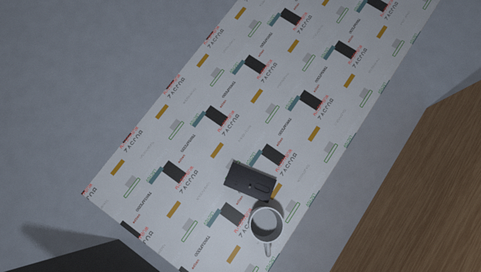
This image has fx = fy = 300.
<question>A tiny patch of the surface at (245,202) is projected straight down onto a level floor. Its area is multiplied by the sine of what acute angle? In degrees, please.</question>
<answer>90 deg</answer>
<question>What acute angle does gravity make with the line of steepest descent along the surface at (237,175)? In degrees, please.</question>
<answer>90 deg</answer>
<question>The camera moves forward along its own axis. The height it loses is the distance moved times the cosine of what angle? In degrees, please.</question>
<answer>13 deg</answer>
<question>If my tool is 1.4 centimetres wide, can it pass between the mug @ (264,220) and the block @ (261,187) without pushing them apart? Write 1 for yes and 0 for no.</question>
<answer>0</answer>
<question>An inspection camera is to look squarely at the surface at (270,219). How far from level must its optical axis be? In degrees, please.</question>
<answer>90 deg</answer>
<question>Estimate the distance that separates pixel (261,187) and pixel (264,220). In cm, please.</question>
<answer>8.5 centimetres</answer>
